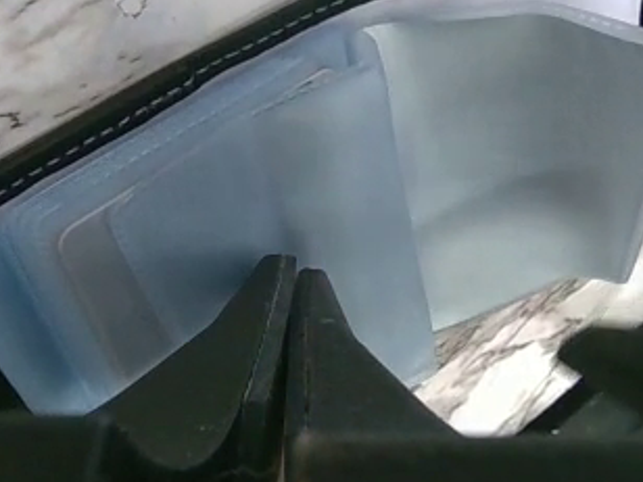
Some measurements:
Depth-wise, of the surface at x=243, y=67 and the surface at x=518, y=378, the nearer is the surface at x=243, y=67.
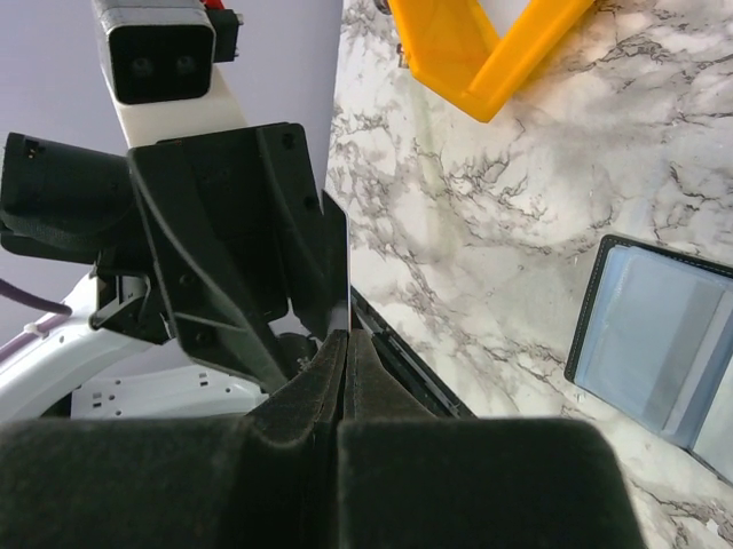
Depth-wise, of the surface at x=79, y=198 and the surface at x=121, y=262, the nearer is the surface at x=79, y=198.
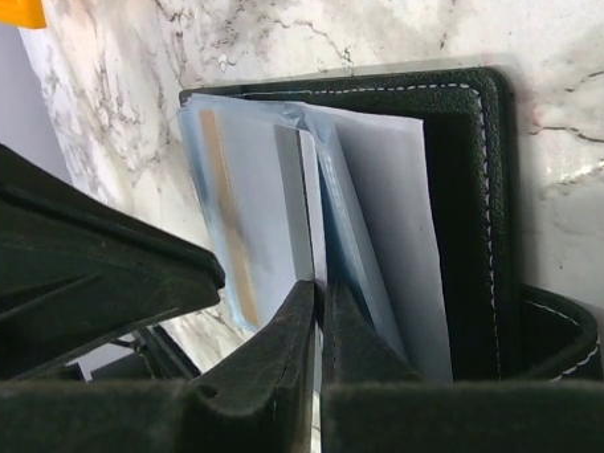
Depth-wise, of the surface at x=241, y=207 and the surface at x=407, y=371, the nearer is the surface at x=407, y=371.
